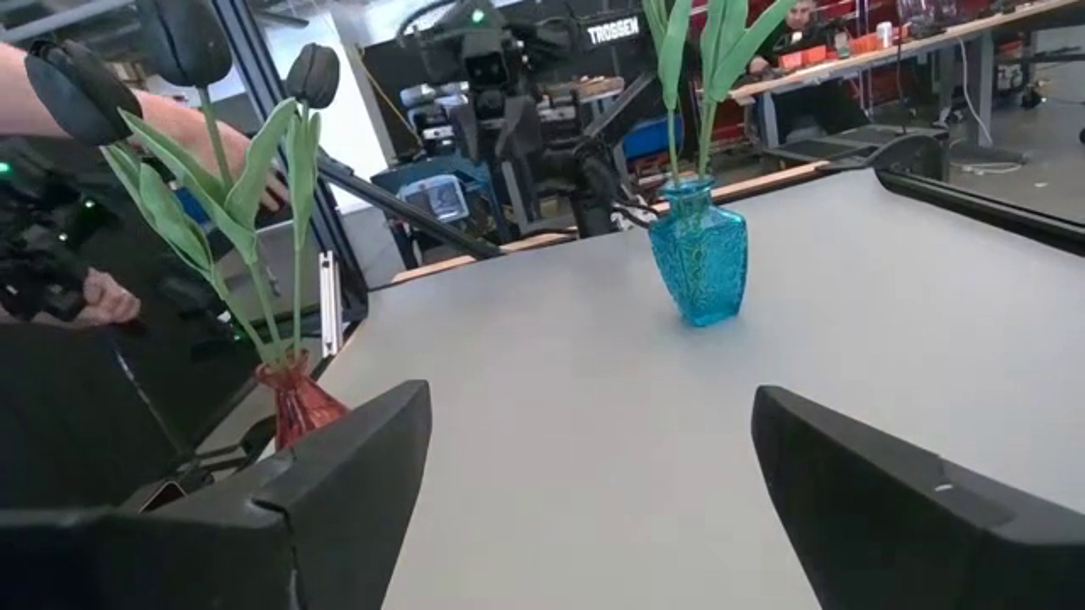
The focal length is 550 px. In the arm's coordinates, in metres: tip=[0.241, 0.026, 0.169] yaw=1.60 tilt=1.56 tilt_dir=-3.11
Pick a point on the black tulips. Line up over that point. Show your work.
Black tulips: pixel (312, 75)
Going straight down, the gripper lands: below the image
Error right in the image ≈ -0.146 m
Error up in the image ≈ 0.332 m
Image right, in the arm's axes = (cos(yaw), sin(yaw)) = (cos(1.60), sin(1.60)) = (-0.029, 1.000)
Image up, in the arm's axes = (-sin(yaw), cos(yaw)) = (-1.000, -0.029)
Move = error right × image right + error up × image up = -0.146 × (-0.029, 1.000) + 0.332 × (-1.000, -0.029) = (-0.328, -0.156) m
Goal = tip + move = (0.241, 0.026) + (-0.328, -0.156) = (-0.087, -0.130) m
Distance to move = √((-0.328)² + (-0.156)²) = 0.363 m
Already lined up (within 0.02 m)? 0.363 ≥ 0.02, so no
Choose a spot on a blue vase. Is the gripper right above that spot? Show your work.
Blue vase: pixel (699, 251)
Going straight down, the gripper lands: below the image
Error right in the image ≈ 0.093 m
Error up in the image ≈ 0.357 m
Image right, in the arm's axes = (cos(yaw), sin(yaw)) = (cos(1.60), sin(1.60)) = (-0.029, 1.000)
Image up, in the arm's axes = (-sin(yaw), cos(yaw)) = (-1.000, -0.029)
Move = error right × image right + error up × image up = 0.093 × (-0.029, 1.000) + 0.357 × (-1.000, -0.029) = (-0.360, 0.083) m
Goal = tip + move = (0.241, 0.026) + (-0.360, 0.083) = (-0.119, 0.109) m
Distance to move = √((-0.360)² + 0.083²) = 0.369 m
Lined up (within 0.02 m)? 0.369 ≥ 0.02, so no
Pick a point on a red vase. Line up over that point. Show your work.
Red vase: pixel (306, 407)
Going straight down, the gripper lands: below the image
Error right in the image ≈ -0.239 m
Error up in the image ≈ 0.273 m
Image right, in the arm's axes = (cos(yaw), sin(yaw)) = (cos(1.60), sin(1.60)) = (-0.029, 1.000)
Image up, in the arm's axes = (-sin(yaw), cos(yaw)) = (-1.000, -0.029)
Move = error right × image right + error up × image up = -0.239 × (-0.029, 1.000) + 0.273 × (-1.000, -0.029) = (-0.266, -0.247) m
Goal = tip + move = (0.241, 0.026) + (-0.266, -0.247) = (-0.025, -0.221) m
Distance to move = √((-0.266)² + (-0.247)²) = 0.363 m
Already lined up (within 0.02 m)? 0.363 ≥ 0.02, so no
